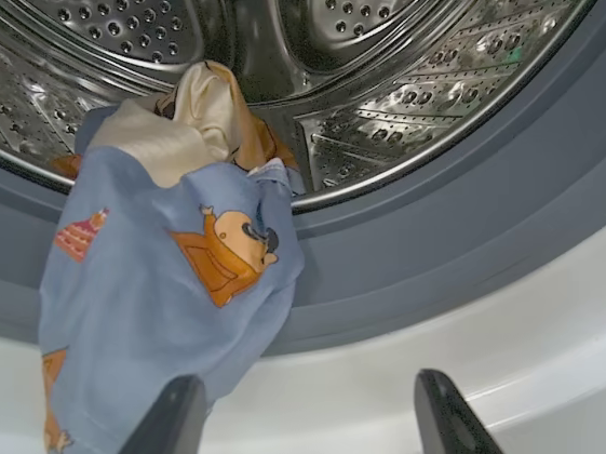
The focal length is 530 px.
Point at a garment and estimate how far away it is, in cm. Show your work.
Location: (174, 259)
Edges: (41, 313), (277, 330)
Size in pixels = sqrt((277 - 41)^2 + (330 - 313)^2) = 237 px
True size ≈ 7.6 cm
Distance from the camera = focal length * true size / size in pixels = 530 * 7.6 / 237 = 17.0 cm
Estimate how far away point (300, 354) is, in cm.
21.2
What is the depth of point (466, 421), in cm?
8.5
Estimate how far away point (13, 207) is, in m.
0.191
